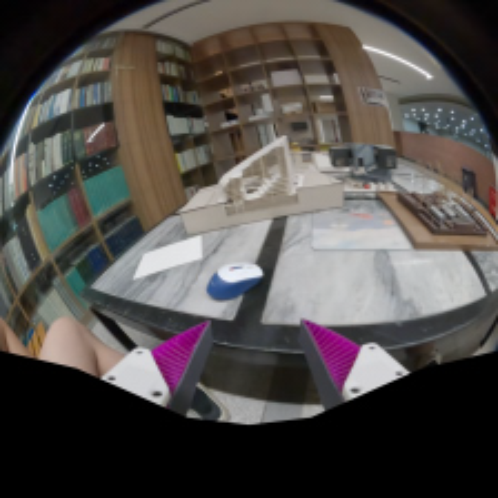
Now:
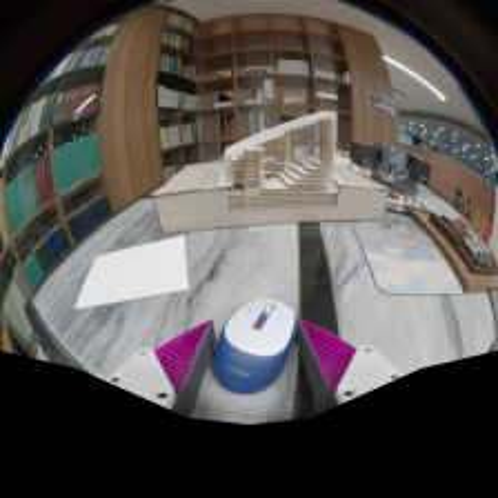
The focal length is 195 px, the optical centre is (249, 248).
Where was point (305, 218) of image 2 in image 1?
[277, 215]
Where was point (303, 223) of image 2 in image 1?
[276, 218]
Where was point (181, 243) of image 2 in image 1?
[198, 239]
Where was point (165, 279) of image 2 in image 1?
[189, 256]
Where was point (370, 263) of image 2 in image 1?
[313, 235]
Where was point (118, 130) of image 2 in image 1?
[139, 160]
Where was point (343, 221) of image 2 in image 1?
[306, 212]
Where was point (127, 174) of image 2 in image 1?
[153, 198]
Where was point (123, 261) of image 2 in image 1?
[163, 252]
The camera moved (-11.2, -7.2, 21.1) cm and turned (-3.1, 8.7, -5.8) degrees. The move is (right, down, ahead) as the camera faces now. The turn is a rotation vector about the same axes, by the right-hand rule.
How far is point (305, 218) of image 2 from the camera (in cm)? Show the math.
Match in image 1: (277, 215)
Lens distortion: small
With the camera's turn undone = (277, 215) rotated by (3.1, -8.7, 5.8) degrees = (251, 206)
Disparity in x = 251 − 305 = -54 px
Pixels from centre = 251 − 249 = 2 px
Depth = (focal length × move right − pixels from centre × move ahead) / disparity = (195 × (-11.2) − 2 × 21.1) / (-54) = (-2184 − 42.2) / (-54) = -2226.2 / (-54) = 41.2 cm
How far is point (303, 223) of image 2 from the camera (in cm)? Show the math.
Match in image 1: (276, 218)
Lens distortion: small
With the camera's turn undone = (276, 218) rotated by (3.1, -8.7, 5.8) degrees = (250, 209)
Disparity in x = 250 − 303 = -53 px
Pixels from centre = 250 − 249 = 1 px
Depth = (focal length × move right − pixels from centre × move ahead) / disparity = (195 × (-11.2) − 1 × 21.1) / (-53) = (-2184 − 21.1) / (-53) = -2205.1 / (-53) = 41.6 cm
